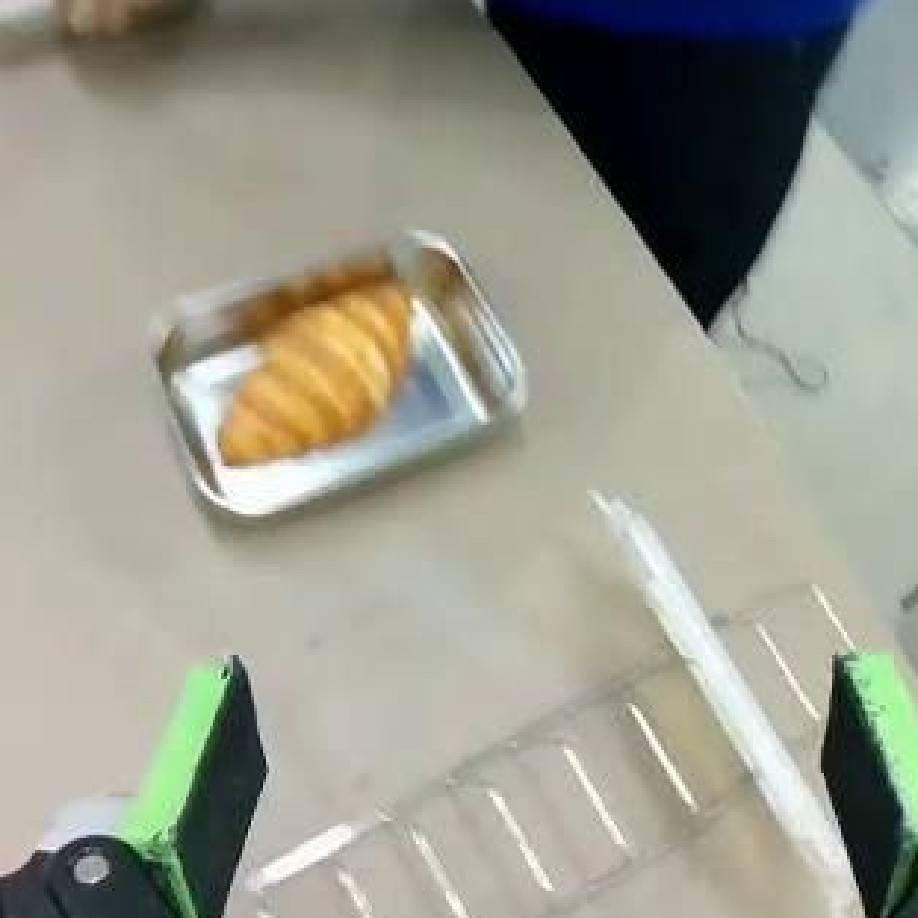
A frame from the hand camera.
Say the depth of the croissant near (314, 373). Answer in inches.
approximately 22.6 inches
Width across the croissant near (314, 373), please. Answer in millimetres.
approximately 73 millimetres
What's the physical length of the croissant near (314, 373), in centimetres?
approximately 11.1 centimetres
